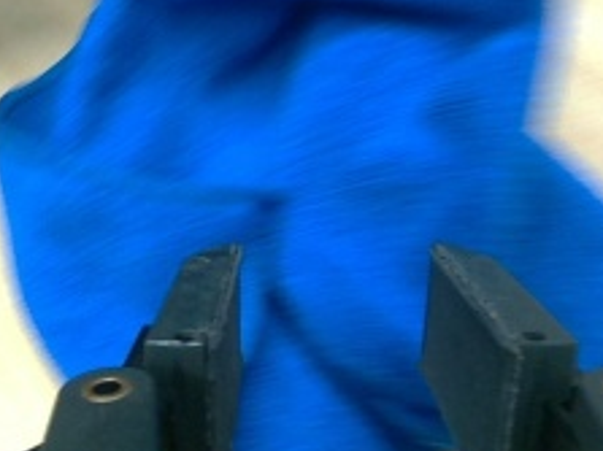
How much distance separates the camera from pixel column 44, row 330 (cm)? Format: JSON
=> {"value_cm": 16.0}
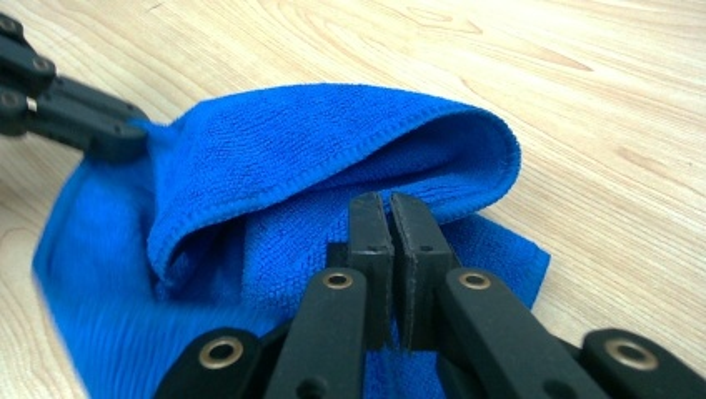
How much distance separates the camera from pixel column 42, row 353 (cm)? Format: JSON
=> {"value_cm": 15.1}
